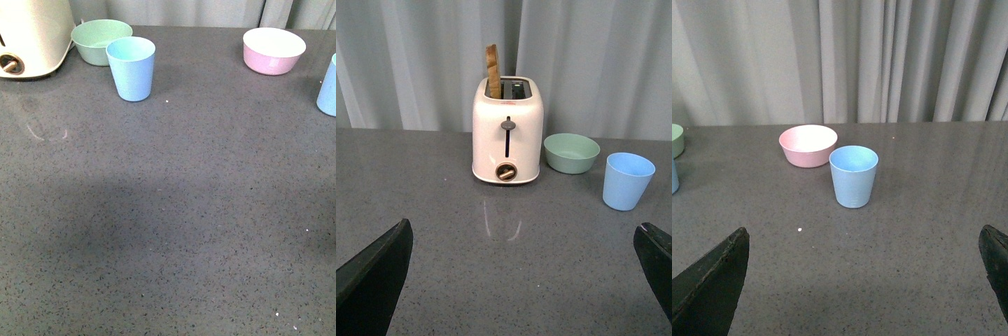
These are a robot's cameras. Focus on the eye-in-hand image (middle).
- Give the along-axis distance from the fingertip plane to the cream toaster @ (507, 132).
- About 0.37 meters, forward only.
